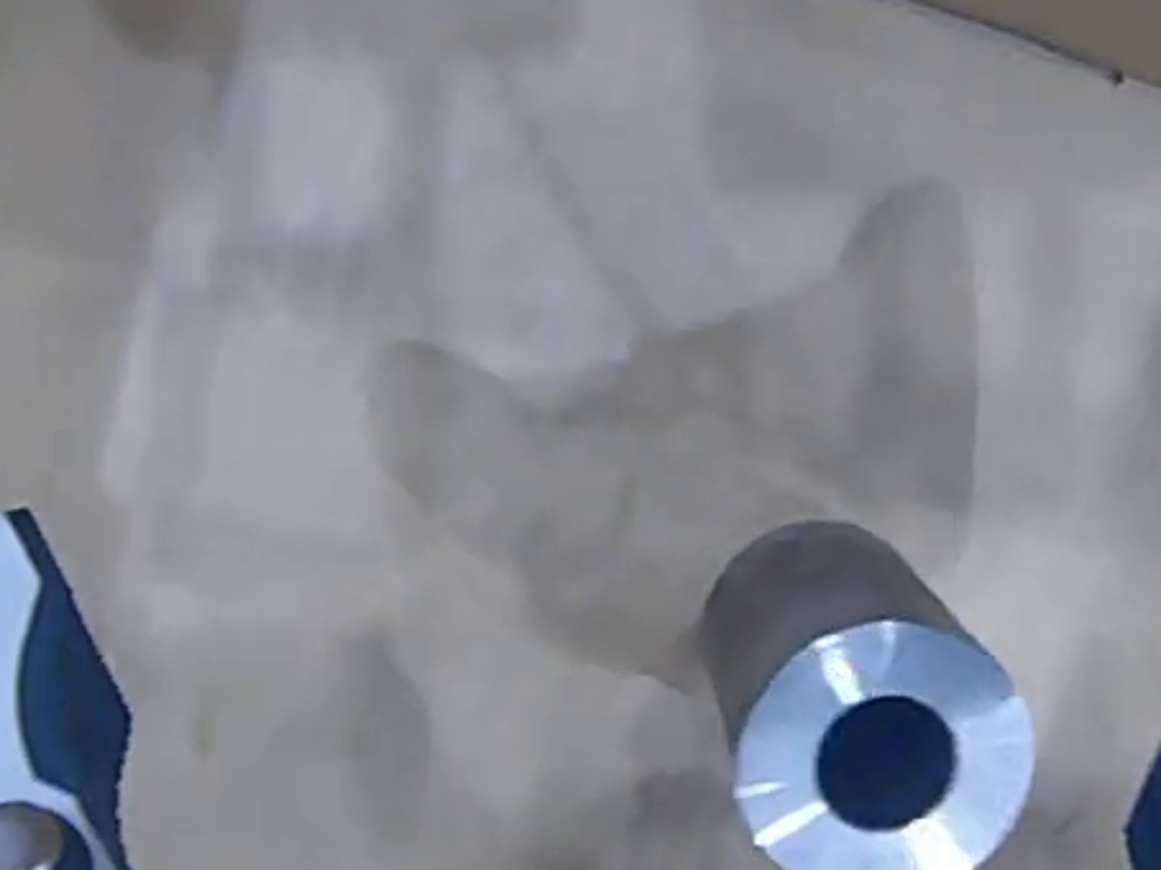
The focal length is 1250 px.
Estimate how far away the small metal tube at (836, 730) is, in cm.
15.6
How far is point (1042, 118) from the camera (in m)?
0.192
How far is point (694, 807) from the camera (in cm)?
21.1
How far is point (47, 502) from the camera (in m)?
0.194
